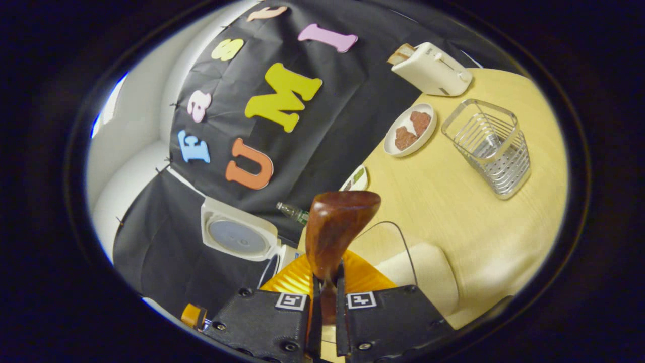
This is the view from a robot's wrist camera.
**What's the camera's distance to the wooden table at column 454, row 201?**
19.2 cm from the camera.

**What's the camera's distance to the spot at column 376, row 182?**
48.4 cm from the camera.

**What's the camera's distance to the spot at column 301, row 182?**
87.7 cm from the camera.

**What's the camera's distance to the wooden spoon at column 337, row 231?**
7.4 cm from the camera.

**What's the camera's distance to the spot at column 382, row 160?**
52.0 cm from the camera.

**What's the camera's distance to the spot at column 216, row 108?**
67.7 cm from the camera.

